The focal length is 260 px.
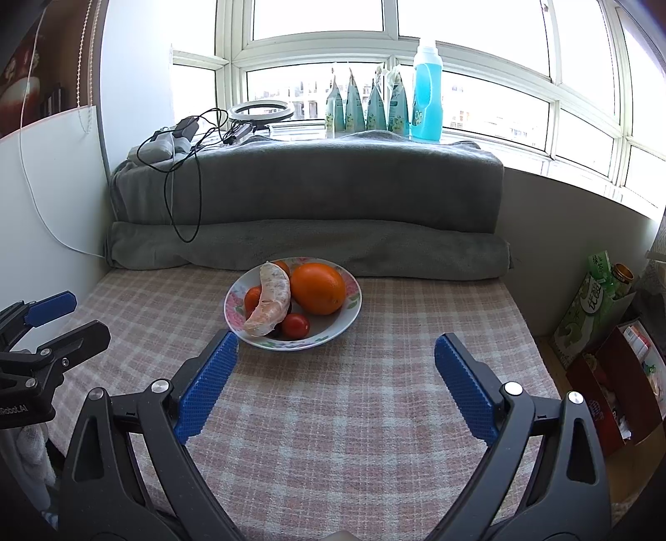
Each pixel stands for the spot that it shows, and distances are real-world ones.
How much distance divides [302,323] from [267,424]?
12.3cm

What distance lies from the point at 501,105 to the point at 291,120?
1.01 m

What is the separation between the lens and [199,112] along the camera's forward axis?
2.694 feet

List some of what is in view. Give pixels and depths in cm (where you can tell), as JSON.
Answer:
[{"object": "peeled pale citrus segment", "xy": [269, 304], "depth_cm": 28.5}, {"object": "rolled grey blanket", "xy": [308, 246], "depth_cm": 41.4}, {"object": "green carton", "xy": [589, 308]}, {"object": "open box", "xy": [620, 375]}, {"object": "blue bottle", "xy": [428, 94], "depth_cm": 53.0}, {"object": "flowered white bowl", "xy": [352, 310], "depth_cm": 30.5}]

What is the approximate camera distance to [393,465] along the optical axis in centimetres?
16.8

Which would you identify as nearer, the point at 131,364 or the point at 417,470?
the point at 417,470

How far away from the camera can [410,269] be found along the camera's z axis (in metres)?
0.39

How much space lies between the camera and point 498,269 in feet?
1.19

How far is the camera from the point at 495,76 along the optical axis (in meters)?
0.76

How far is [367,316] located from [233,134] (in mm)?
557

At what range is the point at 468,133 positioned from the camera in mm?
939

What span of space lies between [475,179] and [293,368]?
38.2 cm

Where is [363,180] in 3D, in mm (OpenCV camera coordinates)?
(45, -128, 382)

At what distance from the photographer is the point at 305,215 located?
16.68 inches

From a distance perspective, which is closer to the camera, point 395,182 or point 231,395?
point 231,395

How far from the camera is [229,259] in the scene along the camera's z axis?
422 millimetres

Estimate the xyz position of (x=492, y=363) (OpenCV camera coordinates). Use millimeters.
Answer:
(192, 123, 252)

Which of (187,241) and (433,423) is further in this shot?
(187,241)
